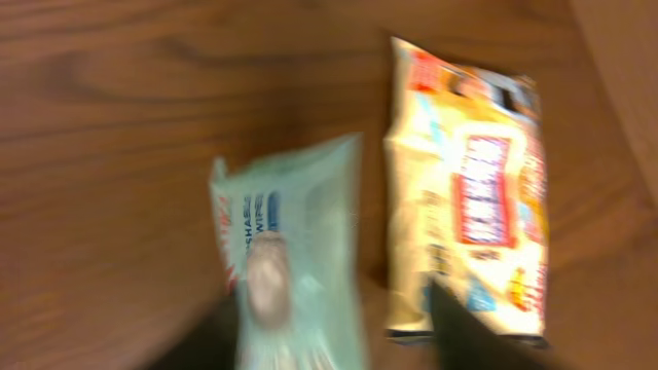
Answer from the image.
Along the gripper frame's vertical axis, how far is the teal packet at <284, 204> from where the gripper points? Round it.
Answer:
4 centimeters down.
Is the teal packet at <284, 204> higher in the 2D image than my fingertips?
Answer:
Yes.
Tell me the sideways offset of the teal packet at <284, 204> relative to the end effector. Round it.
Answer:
3 centimeters to the left.
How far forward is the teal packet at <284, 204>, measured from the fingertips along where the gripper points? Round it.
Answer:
14 centimeters.
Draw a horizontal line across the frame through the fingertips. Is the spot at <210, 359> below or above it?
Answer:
Below.
